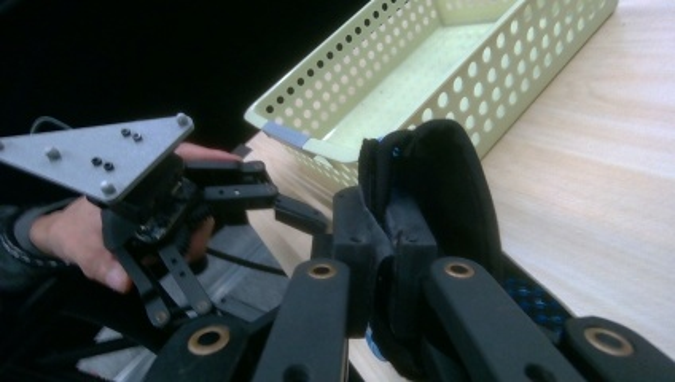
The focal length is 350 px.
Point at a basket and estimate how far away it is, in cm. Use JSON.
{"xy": [425, 59], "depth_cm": 40.2}
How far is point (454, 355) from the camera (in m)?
0.06
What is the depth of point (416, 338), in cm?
7.8
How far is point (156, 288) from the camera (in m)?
0.20
